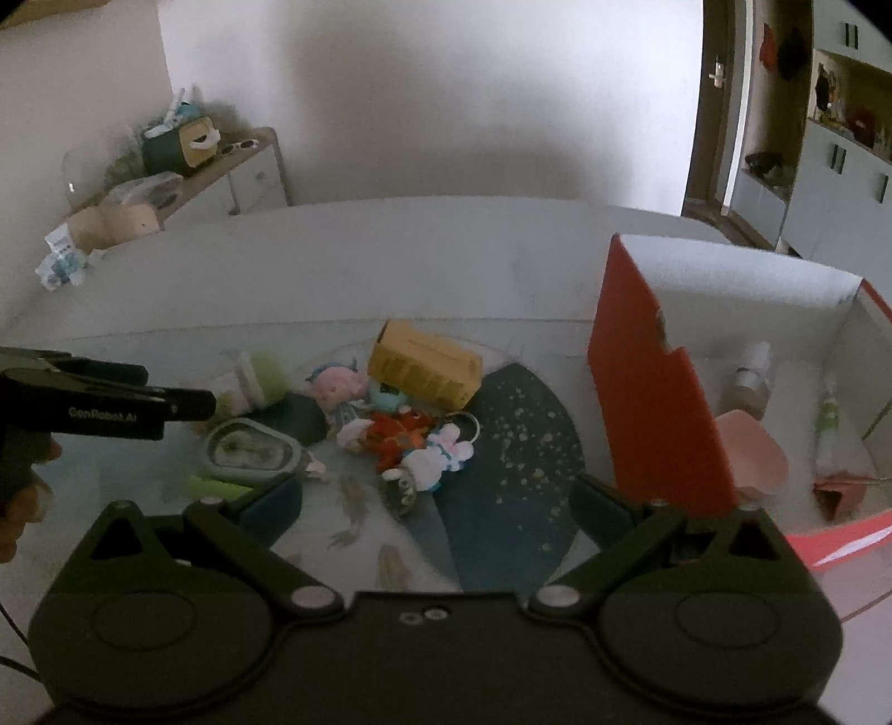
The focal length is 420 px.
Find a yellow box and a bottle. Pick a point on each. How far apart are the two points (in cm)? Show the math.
Yellow box: pixel (432, 368), depth ≈ 25.2 cm
Bottle: pixel (747, 394), depth ≈ 22.3 cm
Gap across the image ≈ 21.2 cm
Depth gap = 25.2 - 22.3 = 2.9 cm
Total distance = √(gap across the image² + depth gap²) = √(21.2² + 2.9²) = 21.4 cm
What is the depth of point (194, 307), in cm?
39.9
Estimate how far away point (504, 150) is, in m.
1.016
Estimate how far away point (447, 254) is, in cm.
42.7
